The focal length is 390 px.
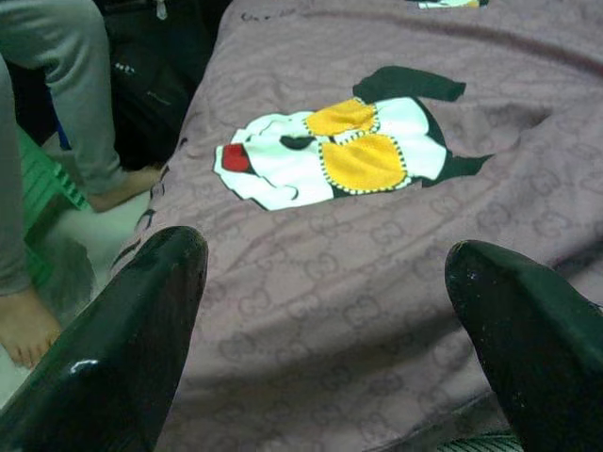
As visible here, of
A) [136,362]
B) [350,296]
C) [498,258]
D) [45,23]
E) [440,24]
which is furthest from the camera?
[45,23]

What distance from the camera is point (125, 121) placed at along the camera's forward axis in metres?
0.98

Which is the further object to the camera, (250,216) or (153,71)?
(153,71)

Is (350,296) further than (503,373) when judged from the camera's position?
Yes

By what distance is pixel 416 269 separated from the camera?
0.566 ft

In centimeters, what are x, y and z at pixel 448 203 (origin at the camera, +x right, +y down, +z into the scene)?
(7.5, -1.2, 19.8)

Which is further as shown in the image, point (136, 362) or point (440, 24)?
point (440, 24)

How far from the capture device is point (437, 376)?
0.577 feet

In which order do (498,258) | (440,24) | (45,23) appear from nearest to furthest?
(498,258), (440,24), (45,23)

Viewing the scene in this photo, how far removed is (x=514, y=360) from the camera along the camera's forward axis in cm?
7.1

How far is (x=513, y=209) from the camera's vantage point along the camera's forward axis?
0.18 m

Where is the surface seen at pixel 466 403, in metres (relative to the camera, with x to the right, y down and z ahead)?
(0.075, 0.082, 0.175)

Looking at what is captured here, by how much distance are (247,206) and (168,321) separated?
0.20 metres

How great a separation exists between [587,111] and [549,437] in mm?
227

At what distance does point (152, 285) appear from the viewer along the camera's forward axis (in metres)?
0.07

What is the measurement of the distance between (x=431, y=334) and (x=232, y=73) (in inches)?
16.08

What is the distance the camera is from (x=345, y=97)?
0.38 meters

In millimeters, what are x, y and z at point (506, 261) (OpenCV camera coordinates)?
(42, 7, 79)

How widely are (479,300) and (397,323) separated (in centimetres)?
8.7

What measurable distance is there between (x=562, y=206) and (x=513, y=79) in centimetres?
24.7

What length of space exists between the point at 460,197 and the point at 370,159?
0.11m

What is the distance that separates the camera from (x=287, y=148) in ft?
1.05

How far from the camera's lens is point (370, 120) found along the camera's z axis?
13.27 inches
